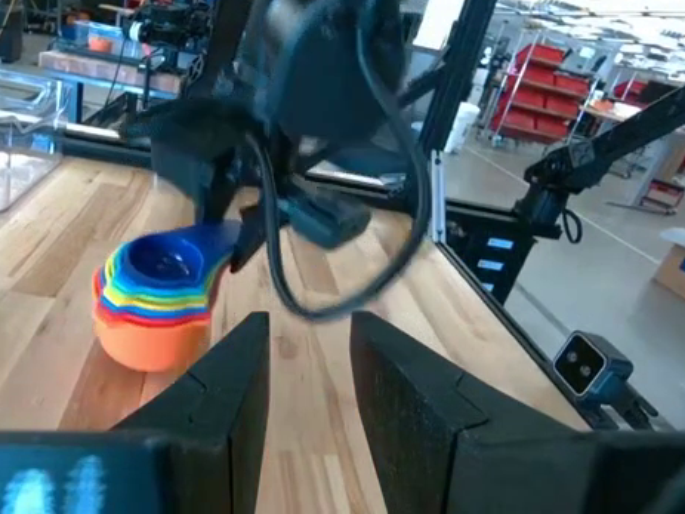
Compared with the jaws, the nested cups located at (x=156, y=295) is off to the left.
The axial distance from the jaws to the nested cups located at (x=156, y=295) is 17.4 cm.
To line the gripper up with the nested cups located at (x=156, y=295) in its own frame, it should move 8.3 cm left and 7.2 cm down.
